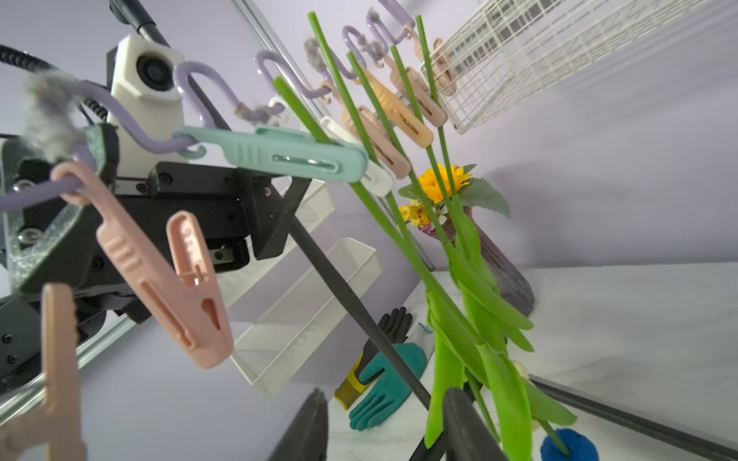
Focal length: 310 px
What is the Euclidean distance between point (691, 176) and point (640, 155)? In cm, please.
5.7 centimeters
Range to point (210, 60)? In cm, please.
70.3 centimeters
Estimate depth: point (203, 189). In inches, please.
8.3 inches
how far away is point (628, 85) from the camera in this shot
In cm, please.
35.7 centimeters
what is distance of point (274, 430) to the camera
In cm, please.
68.1 centimeters
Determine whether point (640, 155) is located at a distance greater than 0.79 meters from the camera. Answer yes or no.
no
